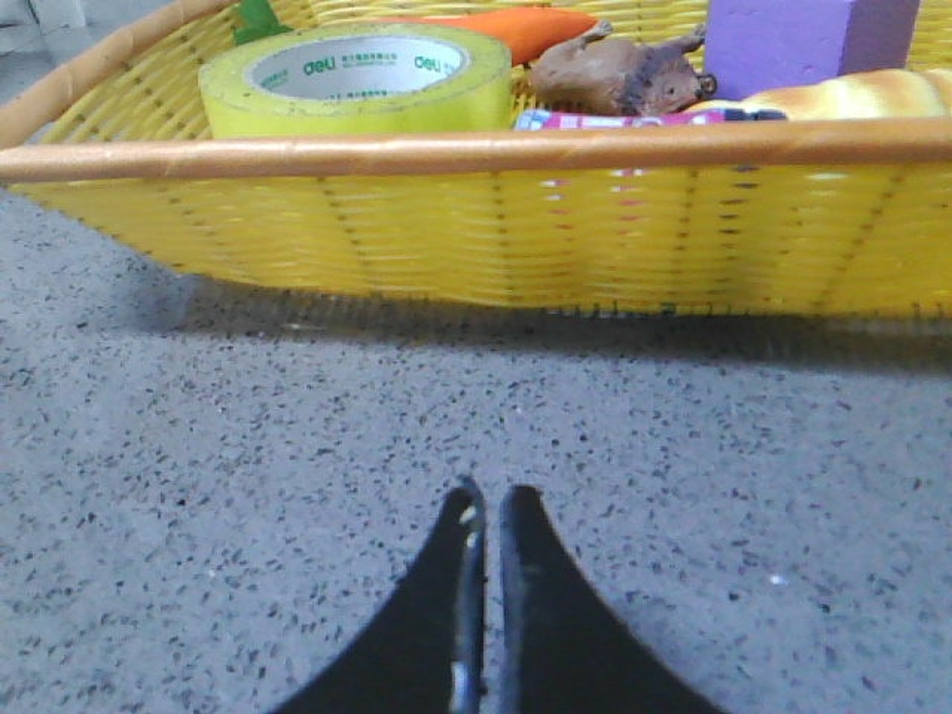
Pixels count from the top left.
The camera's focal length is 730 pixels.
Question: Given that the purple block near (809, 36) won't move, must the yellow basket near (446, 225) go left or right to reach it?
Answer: right

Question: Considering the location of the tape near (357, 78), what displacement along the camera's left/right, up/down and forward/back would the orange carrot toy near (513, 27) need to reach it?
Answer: left: 6.8 cm, down: 4.3 cm, back: 5.0 cm

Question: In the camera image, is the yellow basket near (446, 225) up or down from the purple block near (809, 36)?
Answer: down

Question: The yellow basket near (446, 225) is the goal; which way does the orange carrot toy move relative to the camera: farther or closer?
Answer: closer

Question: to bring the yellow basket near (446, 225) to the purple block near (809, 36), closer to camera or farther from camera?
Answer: farther

